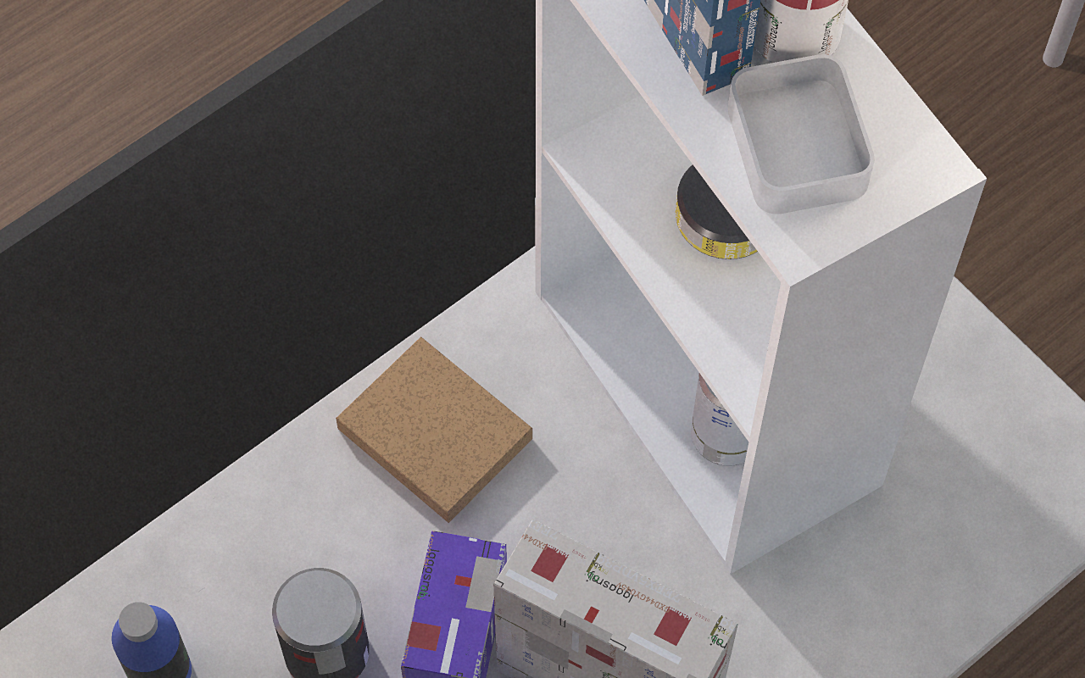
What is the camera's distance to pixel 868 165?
1550mm

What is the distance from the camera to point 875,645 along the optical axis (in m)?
1.985

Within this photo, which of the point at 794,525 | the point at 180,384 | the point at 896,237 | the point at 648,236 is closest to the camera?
the point at 896,237

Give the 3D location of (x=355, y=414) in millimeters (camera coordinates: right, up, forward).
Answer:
(-169, -69, 2058)

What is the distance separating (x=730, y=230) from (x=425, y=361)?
0.381 meters

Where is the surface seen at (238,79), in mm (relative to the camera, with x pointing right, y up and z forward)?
(-281, 240, 2106)

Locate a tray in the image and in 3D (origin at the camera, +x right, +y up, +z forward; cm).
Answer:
[800, 134], at (18.1, 14.3, 159.4)

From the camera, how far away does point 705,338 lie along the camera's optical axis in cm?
181.8

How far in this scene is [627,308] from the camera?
2.126 m

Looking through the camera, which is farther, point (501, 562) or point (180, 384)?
point (180, 384)

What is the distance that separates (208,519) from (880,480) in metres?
0.603

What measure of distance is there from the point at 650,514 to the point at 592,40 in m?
0.463

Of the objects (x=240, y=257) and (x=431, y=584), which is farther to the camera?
(x=240, y=257)

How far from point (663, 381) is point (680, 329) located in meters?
0.274

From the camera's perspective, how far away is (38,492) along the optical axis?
2.396m

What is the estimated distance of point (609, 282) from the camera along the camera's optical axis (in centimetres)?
213.9

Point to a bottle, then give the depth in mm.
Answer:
(149, 643), 1869 mm

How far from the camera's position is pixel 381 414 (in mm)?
2058

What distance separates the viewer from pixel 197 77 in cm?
312.5
